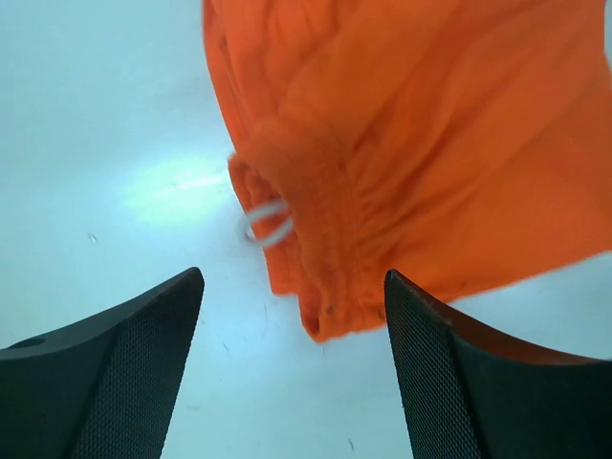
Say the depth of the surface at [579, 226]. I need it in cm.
27.1 centimetres.
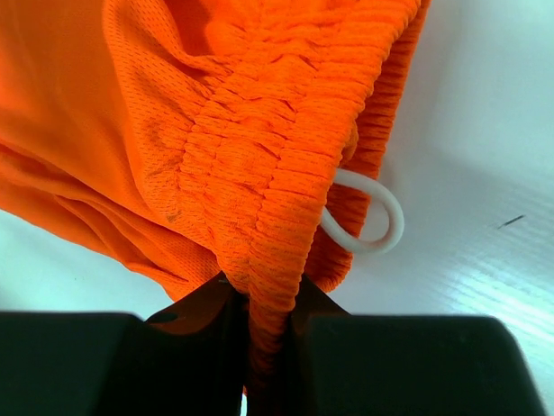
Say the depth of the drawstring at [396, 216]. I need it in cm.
14.5 centimetres.
